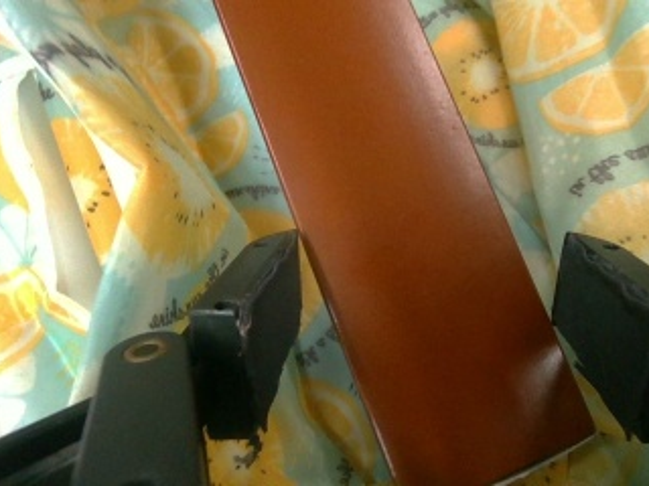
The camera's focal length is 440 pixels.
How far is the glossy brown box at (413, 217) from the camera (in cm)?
9.6
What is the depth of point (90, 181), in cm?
13.0
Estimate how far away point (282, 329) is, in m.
0.087
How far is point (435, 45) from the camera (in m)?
0.171
